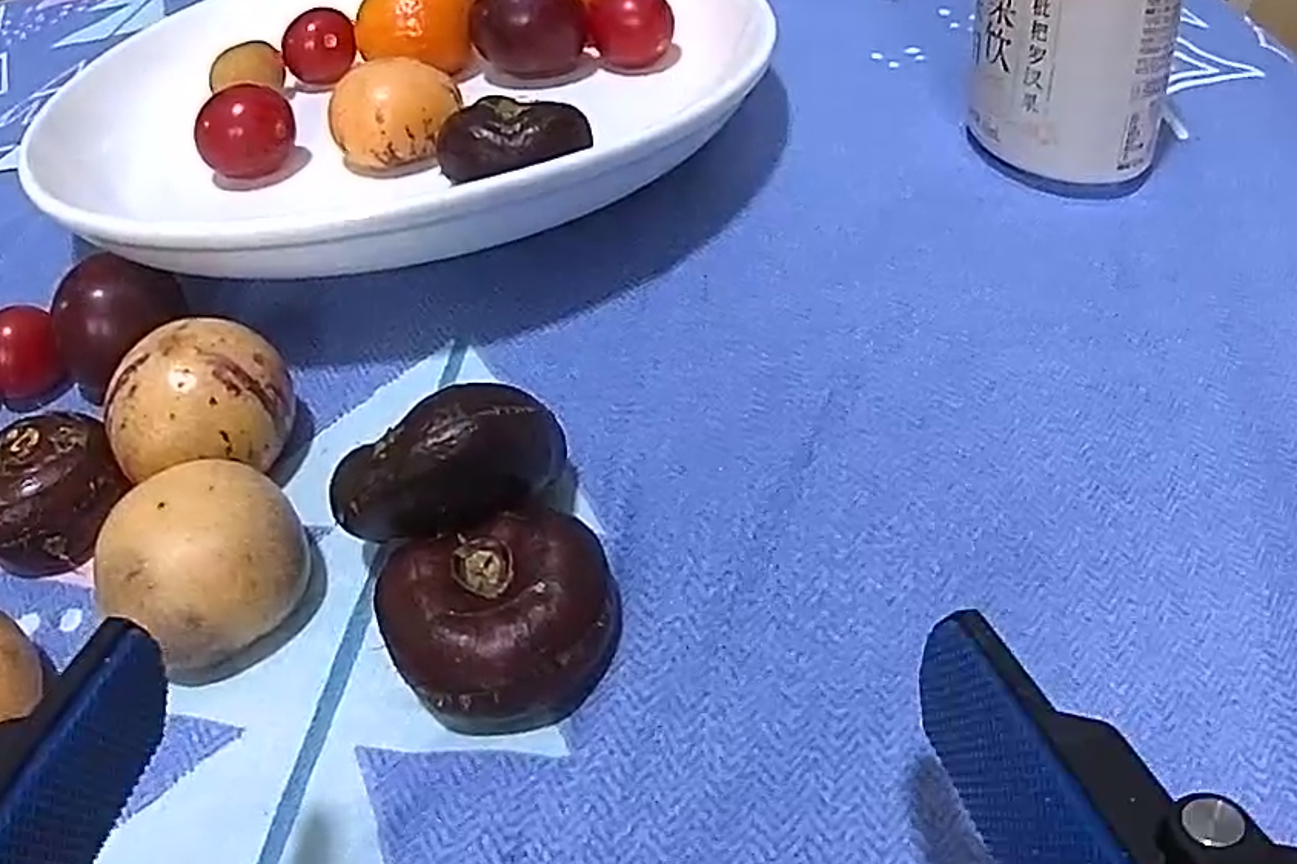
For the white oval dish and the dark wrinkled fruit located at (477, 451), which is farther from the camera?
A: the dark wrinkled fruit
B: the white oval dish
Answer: B
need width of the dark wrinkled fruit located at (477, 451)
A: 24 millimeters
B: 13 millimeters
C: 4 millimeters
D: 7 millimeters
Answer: A
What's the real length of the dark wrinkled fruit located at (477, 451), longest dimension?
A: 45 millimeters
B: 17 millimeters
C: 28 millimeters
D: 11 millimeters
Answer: A
